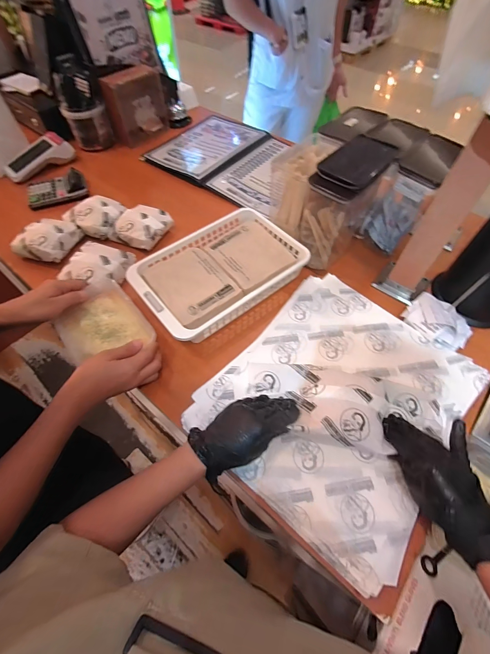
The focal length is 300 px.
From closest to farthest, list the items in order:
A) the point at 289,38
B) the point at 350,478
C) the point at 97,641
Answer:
the point at 97,641
the point at 350,478
the point at 289,38

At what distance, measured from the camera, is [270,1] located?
3.748 ft

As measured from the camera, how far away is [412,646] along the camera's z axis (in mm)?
345

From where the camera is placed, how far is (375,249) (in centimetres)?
63.7

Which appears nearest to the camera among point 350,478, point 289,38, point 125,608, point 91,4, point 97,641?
point 97,641

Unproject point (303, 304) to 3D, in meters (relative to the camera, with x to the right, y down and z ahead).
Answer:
(0.106, -0.041, 0.540)

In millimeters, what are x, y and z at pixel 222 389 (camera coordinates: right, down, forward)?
(-34, 96, 452)

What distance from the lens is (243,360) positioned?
1.569 feet

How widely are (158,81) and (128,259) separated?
601 mm

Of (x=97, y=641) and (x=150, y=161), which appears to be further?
(x=150, y=161)

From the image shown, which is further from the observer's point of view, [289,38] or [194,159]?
[289,38]

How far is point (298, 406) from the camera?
16.68 inches

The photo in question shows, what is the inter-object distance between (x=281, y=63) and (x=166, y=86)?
26.07 inches

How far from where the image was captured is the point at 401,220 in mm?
578

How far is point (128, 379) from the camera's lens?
410mm

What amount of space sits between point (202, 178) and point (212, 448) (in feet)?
2.193

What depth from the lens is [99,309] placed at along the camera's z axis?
1.642 ft

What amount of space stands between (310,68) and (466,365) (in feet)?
4.736

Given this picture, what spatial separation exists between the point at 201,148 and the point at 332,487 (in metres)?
0.884

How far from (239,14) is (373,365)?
152.3 cm

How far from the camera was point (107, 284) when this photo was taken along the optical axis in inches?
20.67

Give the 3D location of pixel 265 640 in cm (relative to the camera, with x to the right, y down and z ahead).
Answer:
(1.5, 22.2, 21.0)
